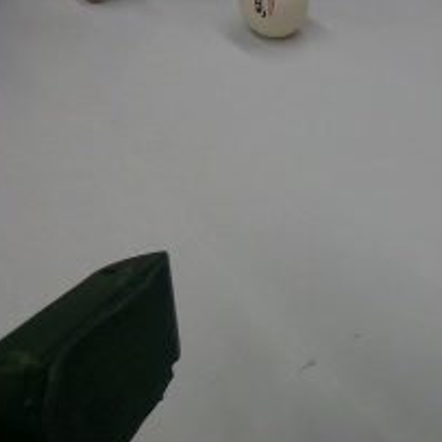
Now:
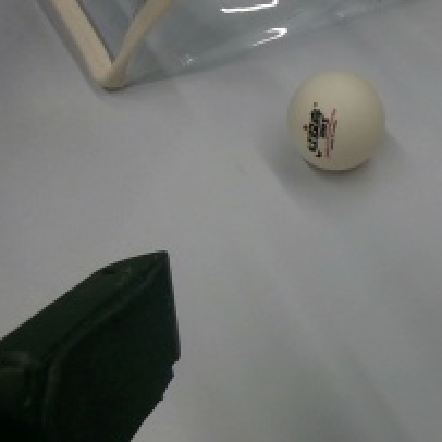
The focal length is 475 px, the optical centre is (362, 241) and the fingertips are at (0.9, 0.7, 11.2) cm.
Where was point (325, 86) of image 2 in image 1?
out of view
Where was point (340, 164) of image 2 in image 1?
[281, 28]
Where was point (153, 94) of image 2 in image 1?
[128, 4]
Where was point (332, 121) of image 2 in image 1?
out of view
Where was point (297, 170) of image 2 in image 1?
[248, 40]
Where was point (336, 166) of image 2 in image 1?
[278, 32]
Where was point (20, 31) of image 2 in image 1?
out of view
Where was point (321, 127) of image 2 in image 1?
out of view
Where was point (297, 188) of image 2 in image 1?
[249, 58]
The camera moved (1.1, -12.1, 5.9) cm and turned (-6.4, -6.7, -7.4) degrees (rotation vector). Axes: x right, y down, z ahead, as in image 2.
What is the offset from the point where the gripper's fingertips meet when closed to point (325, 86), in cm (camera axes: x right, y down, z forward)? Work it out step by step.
Same point in image 1: out of view, so can't triangulate
Depth by eye ≈ 18.0 cm
Right of the camera = (x - centre x) * depth / focal length = (325 - 362) * 18.0 / 475 = -1.4 cm
Down from the camera = (y - centre y) * depth / focal length = (86 - 241) * 18.0 / 475 = -5.9 cm
From the fingertips = (right, down, depth) - fingertips = (-1.4, -5.9, 18.0) - (0.9, 0.7, 11.2) = (-2.3, -6.6, 6.8) cm
Would closing now pinch that exact spot? no
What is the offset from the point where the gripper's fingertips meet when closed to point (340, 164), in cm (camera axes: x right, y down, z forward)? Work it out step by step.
Same point in image 1: (281, 28)
Lens distortion: small
Corrected for the turn = (281, 28) rotated by (6.4, 6.7, 7.4) degrees = (367, -42)
Parallax in y = -42 - 164 = -206 px
Pixels from centre = -42 - 241 = -283 px
Depth = (focal length * move down - pixels from centre * move ahead) / parallax = (475 * (-12.1) - (-283) * 5.9) / (-206) = (-5747.5 - (-1669.7)) / (-206) = -4077.8 / (-206) = 19.8 cm
Right of the camera = (x - centre x) * depth / focal length = (340 - 362) * 19.8 / 475 = -0.9 cm
Down from the camera = (y - centre y) * depth / focal length = (164 - 241) * 19.8 / 475 = -3.2 cm
From the fingertips = (right, down, depth) - fingertips = (-0.9, -3.2, 19.8) - (0.9, 0.7, 11.2) = (-1.8, -3.9, 8.6) cm
Would closing now pinch that exact spot? no
